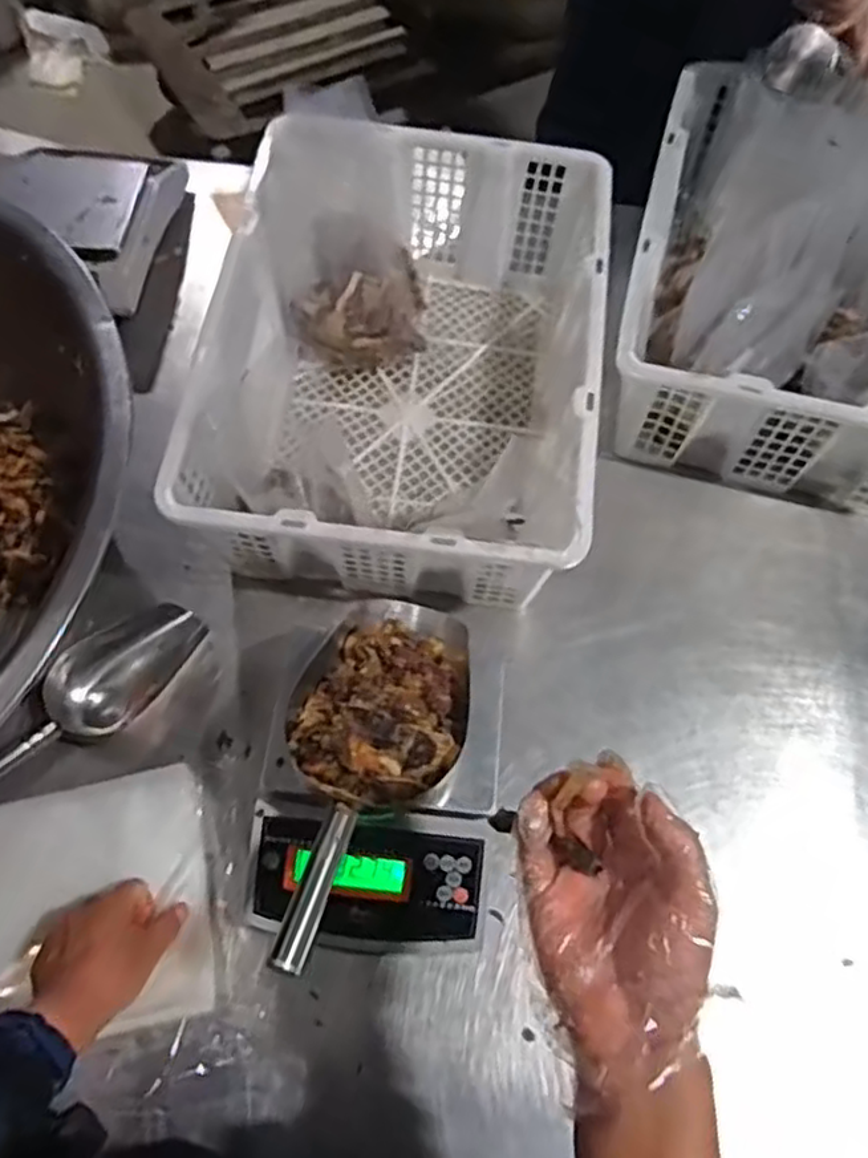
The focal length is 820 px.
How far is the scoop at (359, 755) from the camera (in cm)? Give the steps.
Edge pixels: (337, 627), (306, 963)
Actual span ≈ 24.3 cm
Span in the image = sqrt((337 - 306)^2 + (963 - 627)^2) = 337 px
Distance = focal length * actual span / span in the image = 820 * 24.3 / 337 = 59.1 cm
